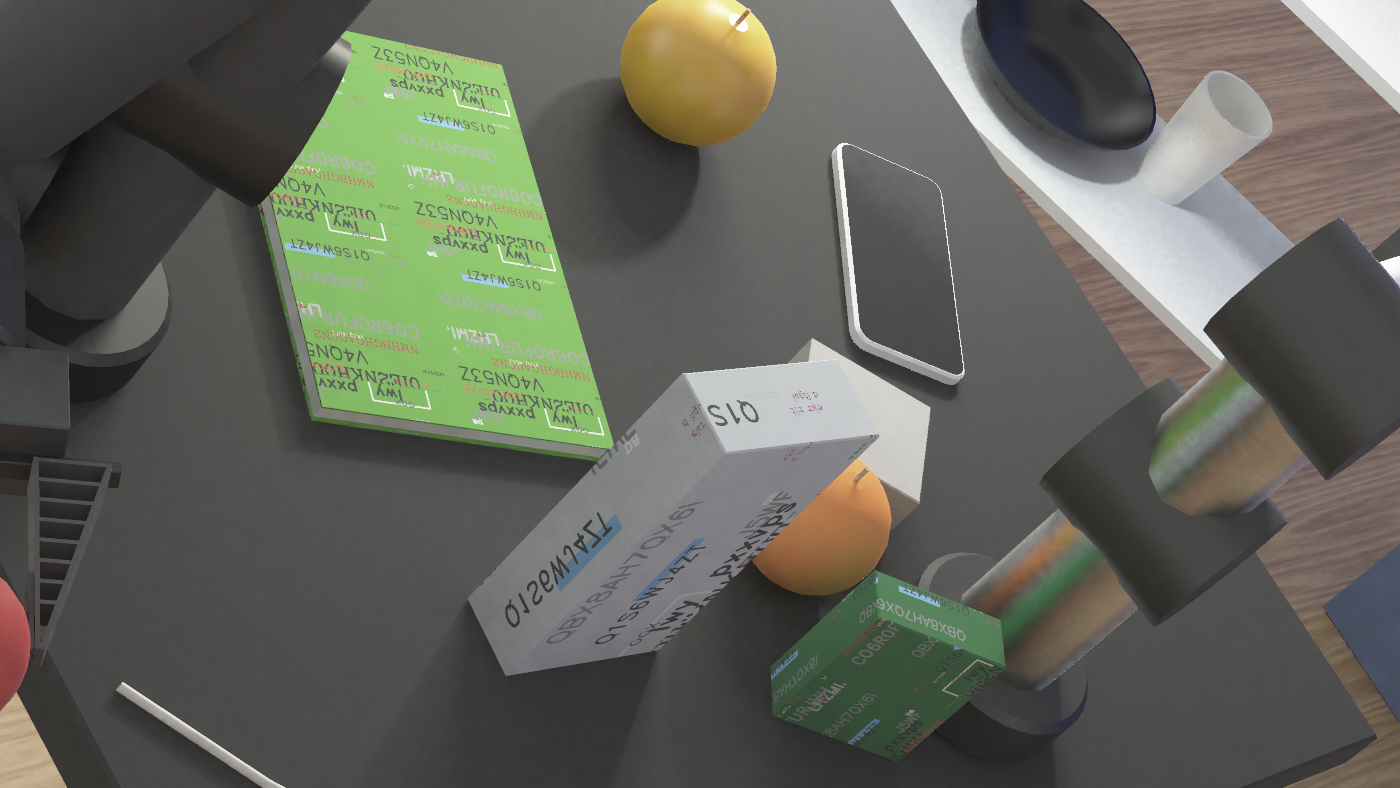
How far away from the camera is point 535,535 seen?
1.593 metres

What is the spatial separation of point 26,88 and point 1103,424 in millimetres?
528

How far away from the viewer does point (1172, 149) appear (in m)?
2.782

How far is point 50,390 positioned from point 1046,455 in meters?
0.714

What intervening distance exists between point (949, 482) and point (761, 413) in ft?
1.190

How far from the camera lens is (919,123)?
2.057 m

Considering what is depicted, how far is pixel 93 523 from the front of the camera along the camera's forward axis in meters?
1.355

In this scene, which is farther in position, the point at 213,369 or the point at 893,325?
the point at 893,325

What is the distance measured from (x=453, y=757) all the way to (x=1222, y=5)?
2.757 m

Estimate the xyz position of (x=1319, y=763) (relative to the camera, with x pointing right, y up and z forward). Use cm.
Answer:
(32.8, -19.6, 192.9)

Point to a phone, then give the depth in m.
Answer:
[896, 264], 1.950 m

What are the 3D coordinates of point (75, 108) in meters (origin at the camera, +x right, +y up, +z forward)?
(-0.245, 0.112, 1.428)

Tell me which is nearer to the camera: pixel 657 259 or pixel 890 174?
pixel 657 259

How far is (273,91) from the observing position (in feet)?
4.741

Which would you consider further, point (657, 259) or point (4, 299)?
point (657, 259)

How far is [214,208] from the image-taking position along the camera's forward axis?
1.686m

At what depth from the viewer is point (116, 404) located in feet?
5.177

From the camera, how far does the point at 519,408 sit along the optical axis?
1.707 meters
